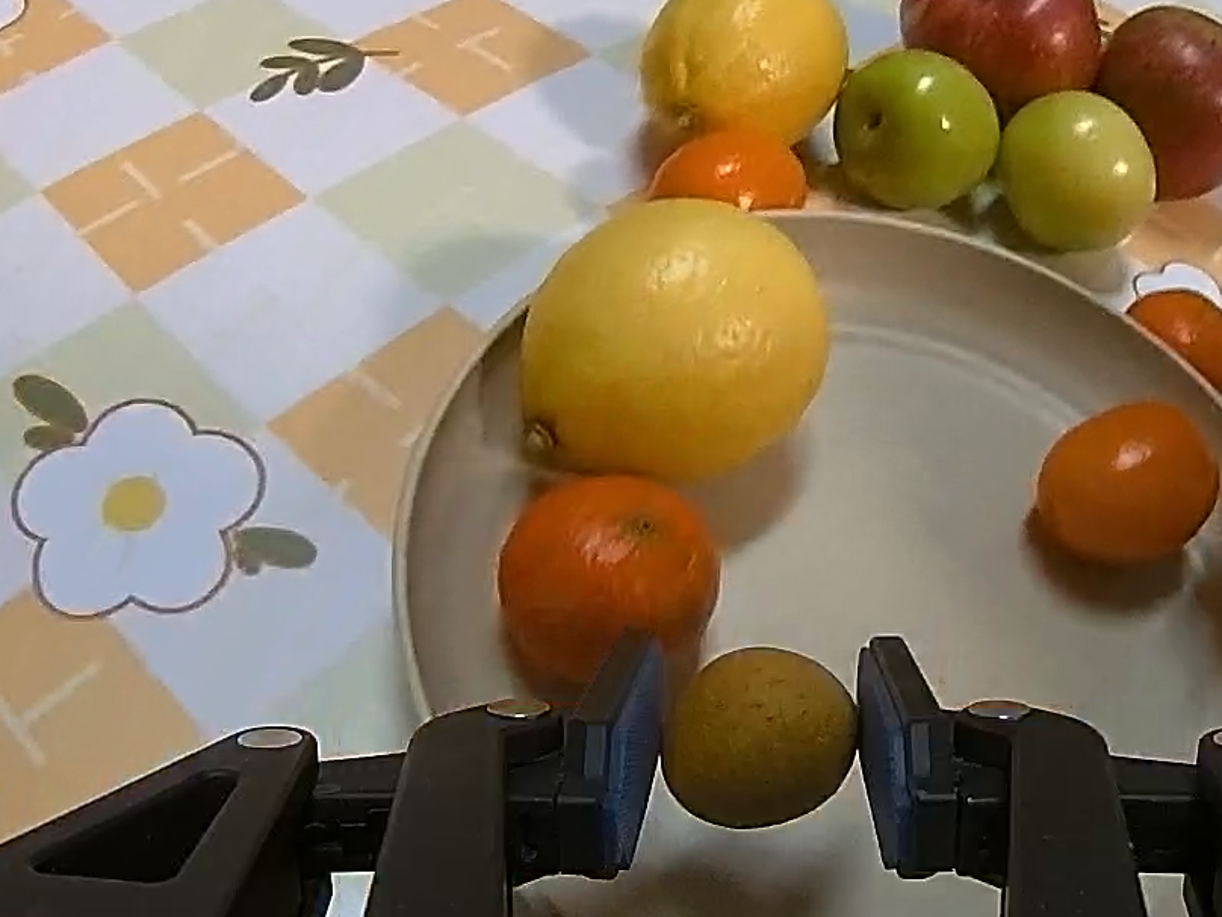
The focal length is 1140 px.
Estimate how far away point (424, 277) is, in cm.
27.1
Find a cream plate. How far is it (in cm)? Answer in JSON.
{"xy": [890, 515], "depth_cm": 24.7}
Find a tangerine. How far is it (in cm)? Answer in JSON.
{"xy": [604, 556], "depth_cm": 18.6}
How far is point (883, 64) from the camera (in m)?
0.304
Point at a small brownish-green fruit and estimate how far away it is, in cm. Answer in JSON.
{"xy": [762, 733], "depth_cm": 14.3}
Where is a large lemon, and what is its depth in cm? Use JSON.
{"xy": [679, 330], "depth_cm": 20.5}
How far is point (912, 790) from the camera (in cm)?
10.7
